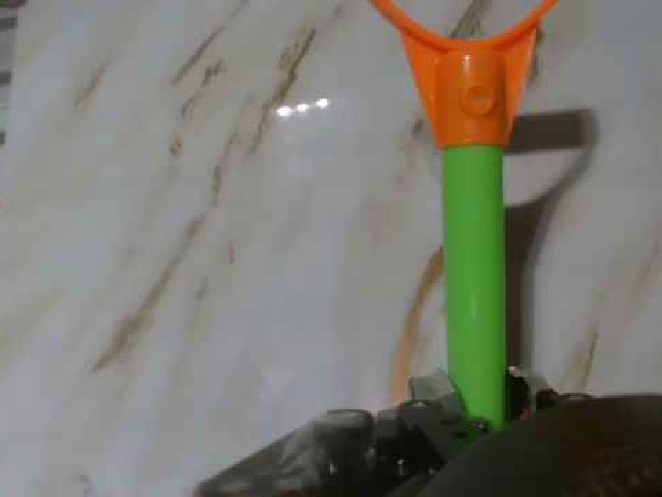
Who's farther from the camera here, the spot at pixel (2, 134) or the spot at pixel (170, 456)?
The spot at pixel (2, 134)
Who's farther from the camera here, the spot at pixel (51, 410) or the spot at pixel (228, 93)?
The spot at pixel (228, 93)
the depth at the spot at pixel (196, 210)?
35.5 cm
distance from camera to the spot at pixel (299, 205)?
34.5 cm
